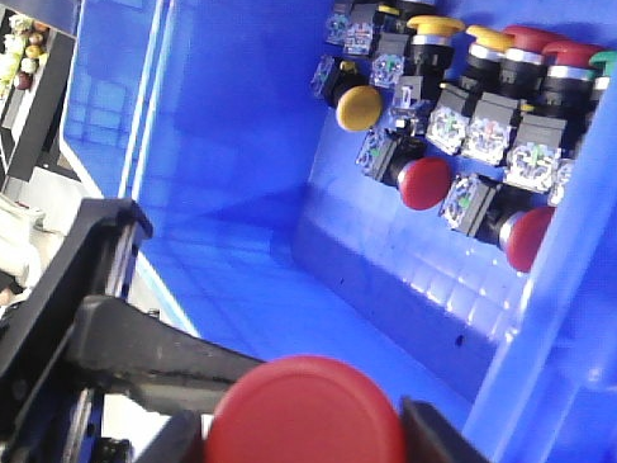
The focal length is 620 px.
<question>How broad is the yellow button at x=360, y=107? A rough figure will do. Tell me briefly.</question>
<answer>Maybe 33 mm.</answer>
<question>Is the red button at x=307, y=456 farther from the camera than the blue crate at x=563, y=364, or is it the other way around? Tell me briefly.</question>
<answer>The blue crate is further away.</answer>
